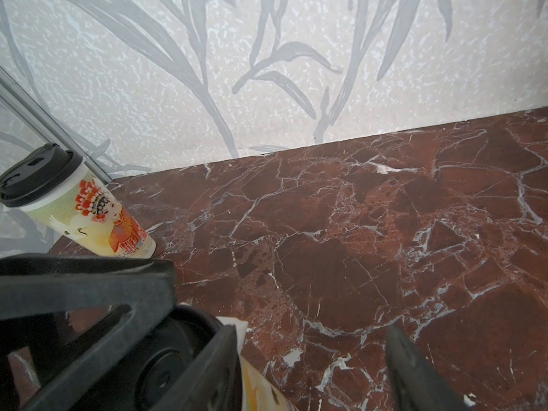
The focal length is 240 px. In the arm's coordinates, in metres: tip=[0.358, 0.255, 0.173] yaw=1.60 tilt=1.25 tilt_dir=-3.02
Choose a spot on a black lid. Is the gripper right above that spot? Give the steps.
Black lid: pixel (29, 179)
Where the gripper would land: (359, 402)
Gap right in the picture ≈ -0.329 m
Gap up in the picture ≈ 0.172 m
Picture right, in the arm's axes = (cos(yaw), sin(yaw)) = (cos(1.60), sin(1.60)) = (-0.029, 1.000)
Picture up, in the arm's axes = (-sin(yaw), cos(yaw)) = (-1.000, -0.029)
Move = gap right × picture right + gap up × picture up = -0.329 × (-0.029, 1.000) + 0.172 × (-1.000, -0.029) = (-0.162, -0.334) m
New position = tip + move = (0.358, 0.255) + (-0.162, -0.334) = (0.196, -0.079) m
Distance to move = √((-0.162)² + (-0.334)²) = 0.371 m
Lined up (within 0.02 m)? 0.371 ≥ 0.02, so no
